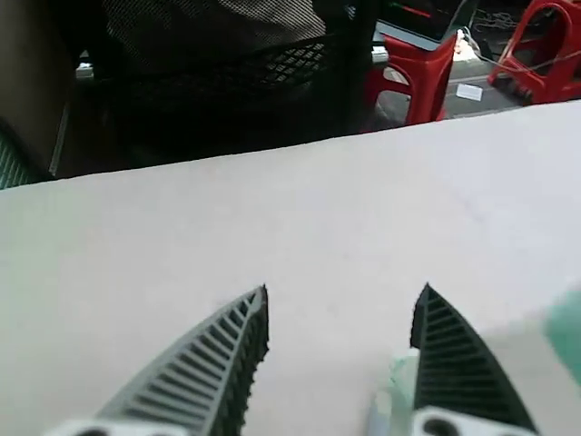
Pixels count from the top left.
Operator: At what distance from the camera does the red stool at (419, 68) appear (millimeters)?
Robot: 1171 millimeters.
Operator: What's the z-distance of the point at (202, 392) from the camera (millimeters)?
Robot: The depth is 87 millimeters.
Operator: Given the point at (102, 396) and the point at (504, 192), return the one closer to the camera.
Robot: The point at (102, 396) is nearer.
